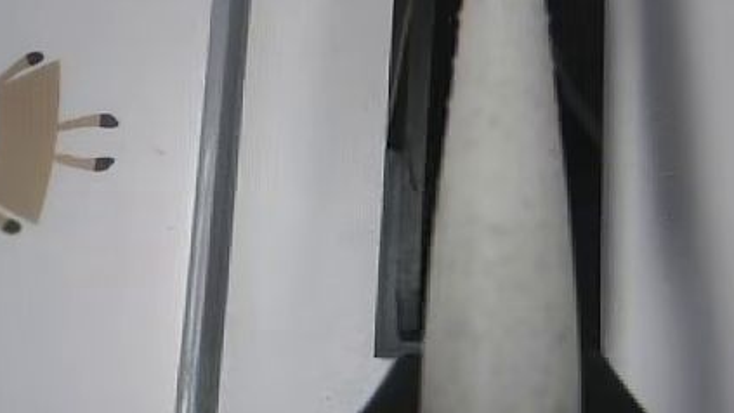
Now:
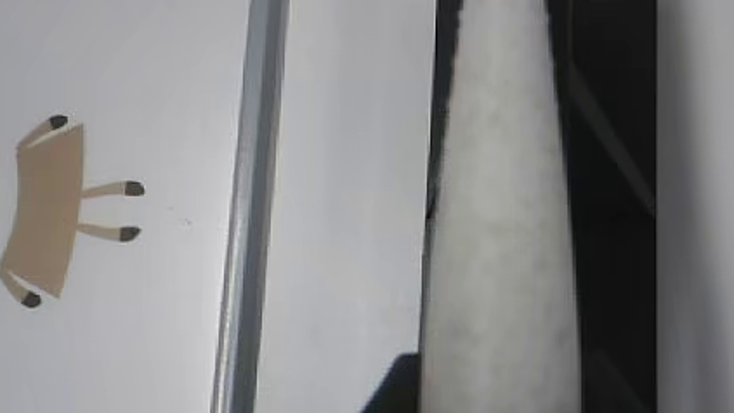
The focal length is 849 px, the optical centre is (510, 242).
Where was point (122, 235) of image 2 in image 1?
[96, 165]
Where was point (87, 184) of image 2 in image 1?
[63, 117]
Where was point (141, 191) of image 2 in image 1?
[114, 124]
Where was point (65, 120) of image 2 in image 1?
[41, 57]
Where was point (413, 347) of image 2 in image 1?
[374, 271]
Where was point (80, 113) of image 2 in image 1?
[55, 50]
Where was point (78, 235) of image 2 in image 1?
[55, 165]
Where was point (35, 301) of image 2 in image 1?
[15, 227]
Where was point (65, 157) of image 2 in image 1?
[41, 91]
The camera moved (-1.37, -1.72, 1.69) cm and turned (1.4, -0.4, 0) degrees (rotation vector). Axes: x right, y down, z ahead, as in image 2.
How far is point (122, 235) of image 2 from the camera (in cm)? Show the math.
Match in image 1: (96, 165)
Lens distortion: small
Corrected for the turn = (96, 165) rotated by (-1.4, 0.4, 0) degrees = (104, 186)
Parallax in y = 186 - 235 = -49 px
Pixels from centre = 186 - 242 = -56 px
Depth = (focal length · move down - pixels from centre · move ahead) / parallax = (849 · (-1.72) - (-56) · 1.69) / (-49) = (-1460.28 - (-94.64)) / (-49) = -1365.64 / (-49) = 27.9 cm
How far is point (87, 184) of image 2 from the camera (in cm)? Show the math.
Match in image 1: (63, 117)
Lens distortion: small
Corrected for the turn = (63, 117) rotated by (-1.4, 0.4, 0) degrees = (72, 139)
Parallax in y = 139 - 184 = -45 px
Pixels from centre = 139 - 242 = -103 px
Depth = (focal length · move down - pixels from centre · move ahead) / parallax = (849 · (-1.72) - (-103) · 1.69) / (-45) = (-1460.28 - (-174.07)) / (-45) = -1286.21 / (-45) = 28.6 cm
